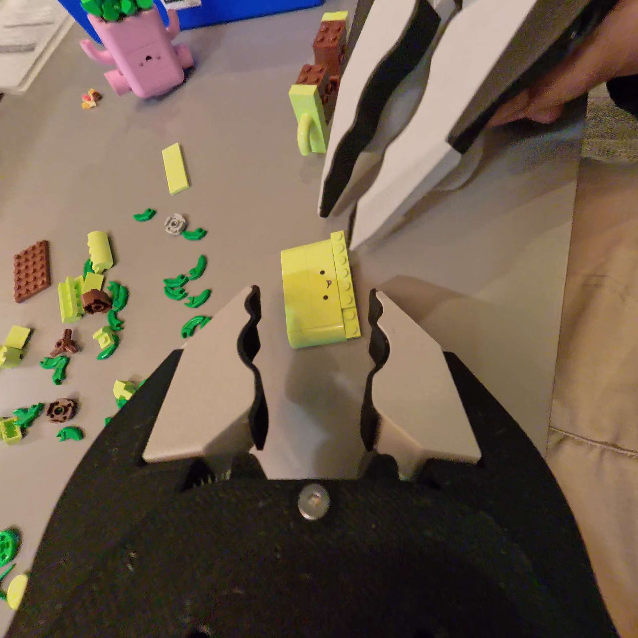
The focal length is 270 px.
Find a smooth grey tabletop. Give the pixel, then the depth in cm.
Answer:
(241, 145), 21.1 cm

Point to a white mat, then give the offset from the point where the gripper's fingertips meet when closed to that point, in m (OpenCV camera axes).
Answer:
(31, 52), offset (-0.361, -0.321, 0.183)

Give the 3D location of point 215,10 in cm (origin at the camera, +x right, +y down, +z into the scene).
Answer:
(-9.7, -28.6, 24.9)

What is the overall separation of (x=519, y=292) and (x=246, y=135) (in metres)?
0.222

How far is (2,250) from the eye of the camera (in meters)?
0.245

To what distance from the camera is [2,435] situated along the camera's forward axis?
0.178 metres

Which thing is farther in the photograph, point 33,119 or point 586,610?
point 33,119

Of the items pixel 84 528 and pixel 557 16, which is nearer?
pixel 84 528

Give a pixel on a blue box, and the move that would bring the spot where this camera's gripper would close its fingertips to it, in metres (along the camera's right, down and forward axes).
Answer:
[241,14], offset (-0.071, -0.267, 0.095)

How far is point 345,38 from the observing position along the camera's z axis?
0.169 meters

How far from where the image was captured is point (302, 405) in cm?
14.8

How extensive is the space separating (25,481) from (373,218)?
0.272m

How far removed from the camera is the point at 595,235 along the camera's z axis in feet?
0.561

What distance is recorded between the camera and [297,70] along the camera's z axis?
8.56 inches

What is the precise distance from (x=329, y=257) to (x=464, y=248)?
2.99 inches

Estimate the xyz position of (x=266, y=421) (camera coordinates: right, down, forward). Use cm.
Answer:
(-2.4, 4.8, 12.5)

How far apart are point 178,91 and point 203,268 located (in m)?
0.191

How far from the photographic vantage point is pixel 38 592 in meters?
0.043

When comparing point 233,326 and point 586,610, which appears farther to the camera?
point 233,326

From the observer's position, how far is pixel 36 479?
173mm
